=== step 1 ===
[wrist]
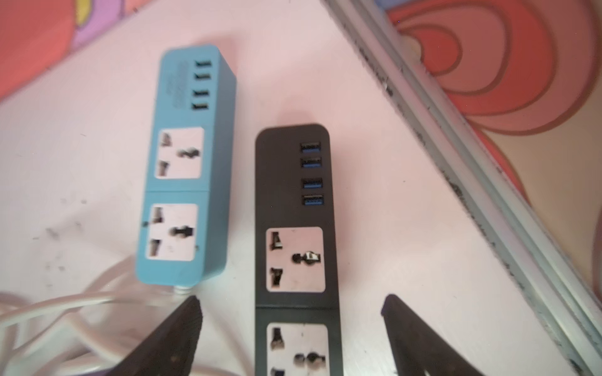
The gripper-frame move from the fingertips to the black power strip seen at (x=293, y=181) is 0.0 cm to the right, 3.1 cm up and 6.0 cm forward.
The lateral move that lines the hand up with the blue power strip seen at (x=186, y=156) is 7.7 cm to the left.
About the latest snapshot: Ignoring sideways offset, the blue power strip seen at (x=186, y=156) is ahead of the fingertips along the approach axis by 8.2 cm.
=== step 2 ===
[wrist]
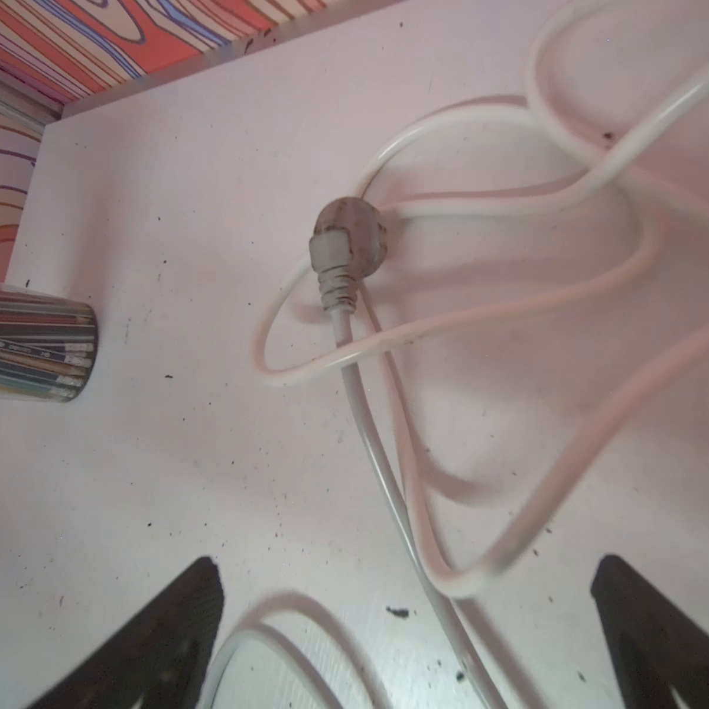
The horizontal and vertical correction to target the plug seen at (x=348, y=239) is 2.5 cm to the left and 5.4 cm up.
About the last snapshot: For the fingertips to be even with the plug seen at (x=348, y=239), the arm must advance 10.2 cm.
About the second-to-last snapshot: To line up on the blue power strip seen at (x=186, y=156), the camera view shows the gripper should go up.
